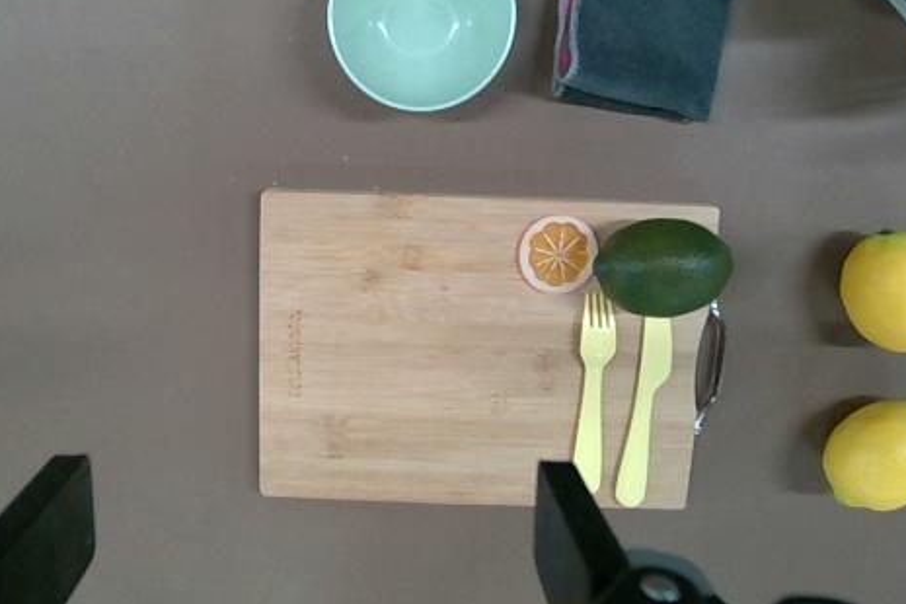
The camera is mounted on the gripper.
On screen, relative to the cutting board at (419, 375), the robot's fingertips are lower.
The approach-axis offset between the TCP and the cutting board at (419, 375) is 389 millimetres.
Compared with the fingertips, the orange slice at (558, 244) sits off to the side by 149 millimetres right.
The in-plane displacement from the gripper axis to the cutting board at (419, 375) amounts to 51 millimetres right and 114 millimetres down.
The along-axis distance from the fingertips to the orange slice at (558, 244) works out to 378 millimetres.
